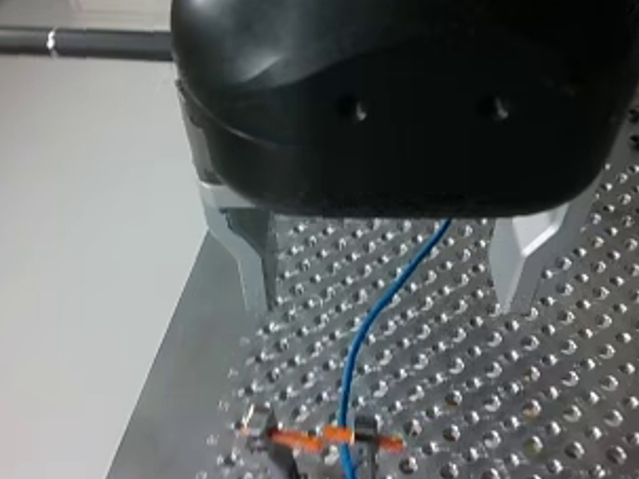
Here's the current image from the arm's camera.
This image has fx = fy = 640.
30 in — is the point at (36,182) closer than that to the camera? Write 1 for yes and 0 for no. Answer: 0
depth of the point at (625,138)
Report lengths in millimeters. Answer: Roughly 460 mm.
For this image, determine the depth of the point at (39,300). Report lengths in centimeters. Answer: Roughly 130.6 cm from the viewpoint.
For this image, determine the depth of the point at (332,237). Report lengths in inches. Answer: It's roughly 16.8 in from the lens.
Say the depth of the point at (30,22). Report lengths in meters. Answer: The depth is 1.992 m.
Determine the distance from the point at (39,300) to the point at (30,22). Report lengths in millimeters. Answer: 1085 mm or so.
